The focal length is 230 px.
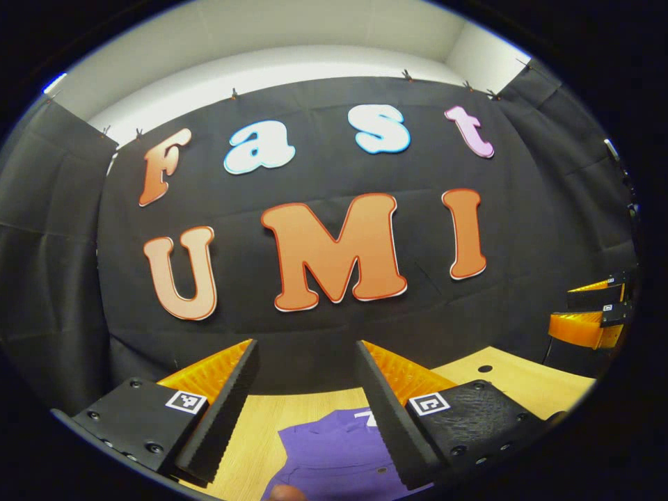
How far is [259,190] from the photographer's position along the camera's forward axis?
620mm

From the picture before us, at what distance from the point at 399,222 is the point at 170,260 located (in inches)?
29.22

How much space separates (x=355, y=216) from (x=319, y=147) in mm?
279

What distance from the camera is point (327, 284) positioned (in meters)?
0.607

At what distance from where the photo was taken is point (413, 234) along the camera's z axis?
61.6 centimetres

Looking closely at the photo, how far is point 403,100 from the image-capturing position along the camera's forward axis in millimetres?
622

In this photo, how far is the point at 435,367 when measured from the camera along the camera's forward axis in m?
0.644

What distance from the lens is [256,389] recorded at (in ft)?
2.036

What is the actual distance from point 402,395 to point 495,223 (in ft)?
2.602

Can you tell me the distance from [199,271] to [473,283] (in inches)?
34.82

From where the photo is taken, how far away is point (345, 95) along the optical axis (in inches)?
25.30

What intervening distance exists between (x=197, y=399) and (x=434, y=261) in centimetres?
66.2

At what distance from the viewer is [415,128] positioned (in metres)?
0.617

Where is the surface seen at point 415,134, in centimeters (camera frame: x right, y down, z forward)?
(28.3, -43.6, 61.8)

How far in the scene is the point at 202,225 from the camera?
2.003 ft

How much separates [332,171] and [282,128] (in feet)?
0.870

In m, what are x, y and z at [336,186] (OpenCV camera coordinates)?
(0.010, -0.208, 0.620)

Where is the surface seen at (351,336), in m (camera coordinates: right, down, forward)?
(0.057, 0.293, 0.627)
